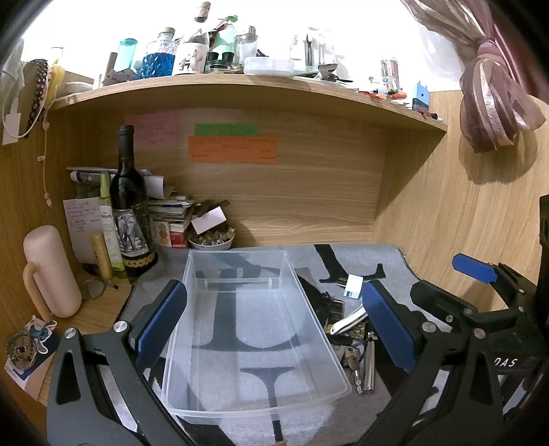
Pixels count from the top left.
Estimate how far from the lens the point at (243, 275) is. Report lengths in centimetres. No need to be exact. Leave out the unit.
36
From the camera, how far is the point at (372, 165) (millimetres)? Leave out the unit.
532
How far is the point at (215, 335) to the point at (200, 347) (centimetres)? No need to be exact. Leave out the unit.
3
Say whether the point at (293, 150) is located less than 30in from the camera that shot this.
yes
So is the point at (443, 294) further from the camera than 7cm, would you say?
yes
